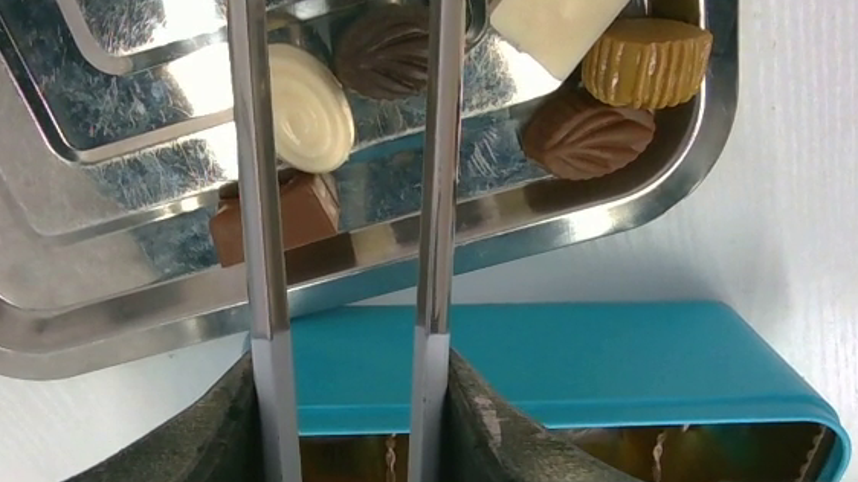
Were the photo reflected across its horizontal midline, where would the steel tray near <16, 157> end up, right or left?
Left

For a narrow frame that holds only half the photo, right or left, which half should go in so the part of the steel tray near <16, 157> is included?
Left

